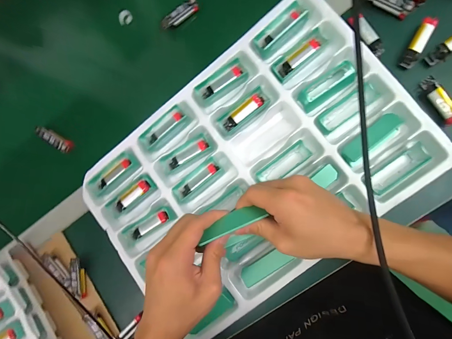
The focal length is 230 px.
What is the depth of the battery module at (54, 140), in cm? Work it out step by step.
Endpoints: (35, 129), (72, 150)
True span ≈ 7.4 cm
Apparent span = √((72 − 35)² + (150 − 129)²) = 43 px
Distance from the camera = focal length × true span / apparent span = 230 × 7.4 / 43 = 39.6 cm
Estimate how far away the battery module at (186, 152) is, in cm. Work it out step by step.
Endpoints: (168, 166), (207, 141)
True span ≈ 6.9 cm
Apparent span = √((207 − 168)² + (166 − 141)²) = 46 px
Distance from the camera = focal length × true span / apparent span = 230 × 6.9 / 46 = 34.5 cm
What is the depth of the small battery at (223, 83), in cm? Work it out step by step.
Endpoints: (201, 96), (241, 67)
True span ≈ 7.3 cm
Apparent span = √((241 − 201)² + (96 − 67)²) = 49 px
Distance from the camera = focal length × true span / apparent span = 230 × 7.3 / 49 = 34.3 cm
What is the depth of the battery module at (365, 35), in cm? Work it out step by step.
Endpoints: (350, 16), (381, 56)
True span ≈ 6.9 cm
Apparent span = √((381 − 350)² + (56 − 16)²) = 51 px
Distance from the camera = focal length × true span / apparent span = 230 × 6.9 / 51 = 31.1 cm
